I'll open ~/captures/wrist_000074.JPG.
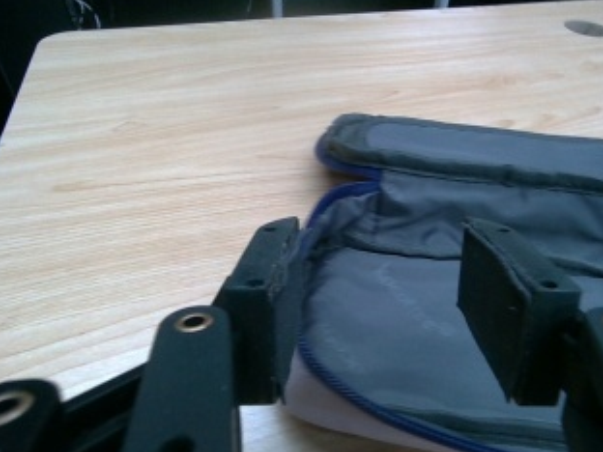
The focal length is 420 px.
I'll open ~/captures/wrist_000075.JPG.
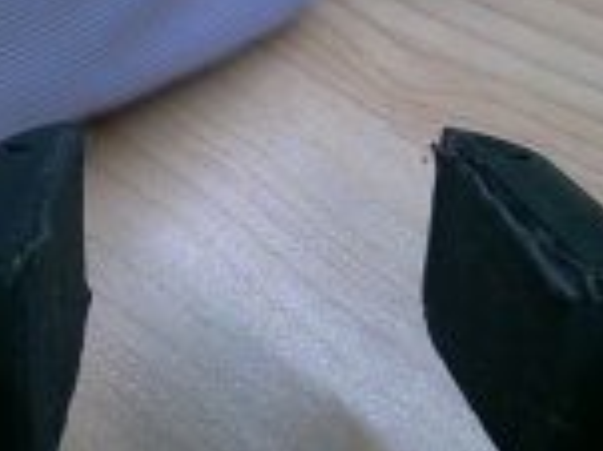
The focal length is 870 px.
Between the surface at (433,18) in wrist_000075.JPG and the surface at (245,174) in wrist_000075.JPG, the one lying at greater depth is the surface at (433,18) in wrist_000075.JPG.
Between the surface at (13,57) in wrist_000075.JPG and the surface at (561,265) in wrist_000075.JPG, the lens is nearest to the surface at (561,265) in wrist_000075.JPG.
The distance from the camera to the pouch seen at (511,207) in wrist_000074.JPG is 8.0 in.
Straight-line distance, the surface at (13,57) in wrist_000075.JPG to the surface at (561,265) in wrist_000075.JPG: 3.1 in.
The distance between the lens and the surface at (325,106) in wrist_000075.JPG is 6.0 in.
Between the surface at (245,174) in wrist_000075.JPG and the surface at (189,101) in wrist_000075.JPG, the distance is 0.7 in.
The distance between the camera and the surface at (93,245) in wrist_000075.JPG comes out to 5.2 in.
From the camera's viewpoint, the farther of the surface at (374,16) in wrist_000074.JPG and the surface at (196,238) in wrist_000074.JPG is the surface at (374,16) in wrist_000074.JPG.
